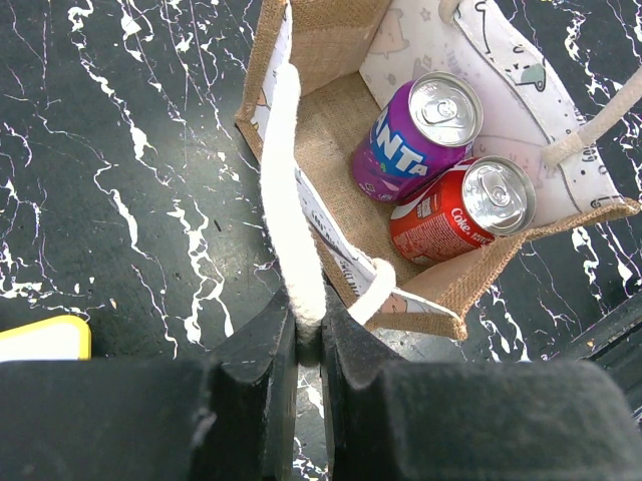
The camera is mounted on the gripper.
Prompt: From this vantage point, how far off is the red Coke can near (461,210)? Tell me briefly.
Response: Looks like 9.8 in.

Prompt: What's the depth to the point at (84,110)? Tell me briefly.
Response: About 12.6 in.

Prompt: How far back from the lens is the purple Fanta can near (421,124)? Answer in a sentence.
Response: Its depth is about 9.8 in.

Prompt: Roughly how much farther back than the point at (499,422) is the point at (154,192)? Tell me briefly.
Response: By about 11.4 in.

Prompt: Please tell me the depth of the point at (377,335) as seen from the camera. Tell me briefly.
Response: About 13.1 in from the camera.

